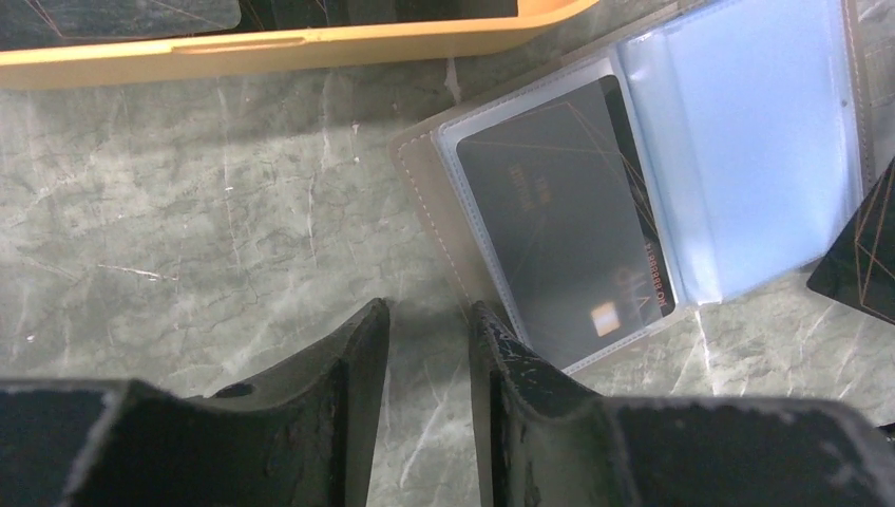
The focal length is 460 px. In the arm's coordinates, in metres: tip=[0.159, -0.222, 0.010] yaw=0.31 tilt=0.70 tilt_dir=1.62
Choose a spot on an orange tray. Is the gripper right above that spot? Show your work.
Orange tray: at (265, 52)
Where the gripper would land: (424, 304)
Offset right in the image: about -0.040 m
Offset up in the image: about 0.071 m
Image right, in the arm's axes = (cos(yaw), sin(yaw)) = (cos(0.31), sin(0.31)) = (0.952, 0.305)
Image up, in the arm's axes = (-sin(yaw), cos(yaw)) = (-0.305, 0.952)
Move = offset right * image right + offset up * image up = -0.040 * (0.952, 0.305) + 0.071 * (-0.305, 0.952) = (-0.060, 0.055) m
New position = tip + move = (0.159, -0.222) + (-0.060, 0.055) = (0.099, -0.167) m
Distance to move = sqrt((-0.060)^2 + 0.055^2) = 0.081 m
Lined up (within 0.02 m)? 0.081 >= 0.02, so no
